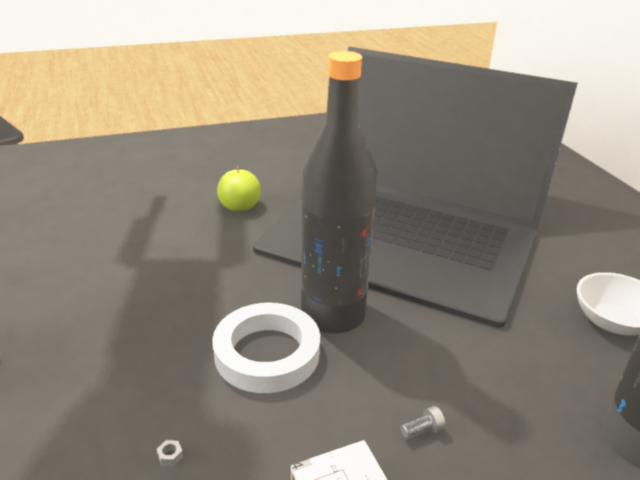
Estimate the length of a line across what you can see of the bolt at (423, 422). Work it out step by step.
True span ~ 4.2 cm
Opposite edges: (402, 432), (443, 415)
Apparent span = sqrt((443 - 402)**2 + (432 - 415)**2) = 44 px
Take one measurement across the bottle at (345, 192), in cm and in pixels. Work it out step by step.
True span ~ 7.3 cm
Opposite edges: (302, 192), (375, 192)
Apparent span = 375 - 302 = 73 px
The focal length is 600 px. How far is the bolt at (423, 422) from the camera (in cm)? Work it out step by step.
Distance = focal length * true span / apparent span = 600 * 4.2 / 44 = 57.3 cm
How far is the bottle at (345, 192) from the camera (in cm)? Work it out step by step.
Distance = focal length * true span / apparent span = 600 * 7.3 / 73 = 60.0 cm
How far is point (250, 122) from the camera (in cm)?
118.6
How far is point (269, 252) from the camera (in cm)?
79.5
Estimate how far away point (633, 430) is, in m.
0.53
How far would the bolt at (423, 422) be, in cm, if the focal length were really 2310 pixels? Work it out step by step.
Distance = focal length * true span / apparent span = 2310 * 4.2 / 44 = 220.5 cm
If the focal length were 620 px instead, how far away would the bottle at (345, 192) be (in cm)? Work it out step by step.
Distance = focal length * true span / apparent span = 620 * 7.3 / 73 = 62.0 cm
